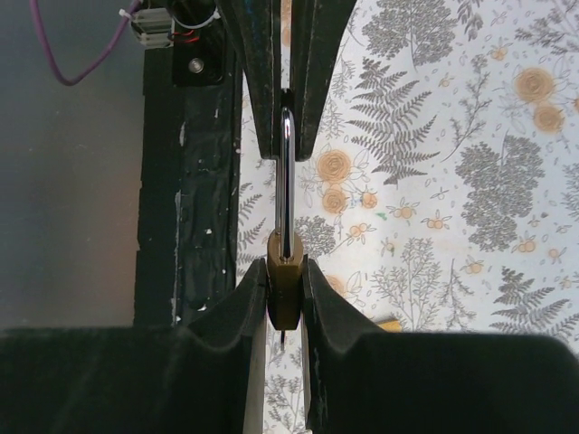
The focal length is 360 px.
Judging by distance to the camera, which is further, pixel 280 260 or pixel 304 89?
pixel 280 260

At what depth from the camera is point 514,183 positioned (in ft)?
1.259

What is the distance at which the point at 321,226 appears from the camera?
0.413 m

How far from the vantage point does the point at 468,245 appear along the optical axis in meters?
0.386

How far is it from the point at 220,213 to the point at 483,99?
33.2 cm

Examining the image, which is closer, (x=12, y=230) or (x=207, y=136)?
(x=207, y=136)

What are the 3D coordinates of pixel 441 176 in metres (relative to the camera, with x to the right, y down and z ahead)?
(0.169, -0.050, 0.397)

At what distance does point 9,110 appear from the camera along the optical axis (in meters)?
0.501

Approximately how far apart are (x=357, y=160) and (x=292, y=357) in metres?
0.239

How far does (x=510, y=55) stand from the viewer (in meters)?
0.396

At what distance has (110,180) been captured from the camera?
464mm

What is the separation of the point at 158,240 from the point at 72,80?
26.0 centimetres

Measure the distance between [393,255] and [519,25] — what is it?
297 millimetres

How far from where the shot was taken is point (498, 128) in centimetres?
39.1

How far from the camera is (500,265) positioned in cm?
37.9

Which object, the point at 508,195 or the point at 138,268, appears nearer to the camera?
the point at 508,195

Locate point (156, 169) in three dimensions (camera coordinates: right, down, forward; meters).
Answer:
(-0.171, -0.066, 0.454)

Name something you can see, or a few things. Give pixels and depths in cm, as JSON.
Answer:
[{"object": "silver shackle", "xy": [287, 167], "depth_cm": 10.9}]
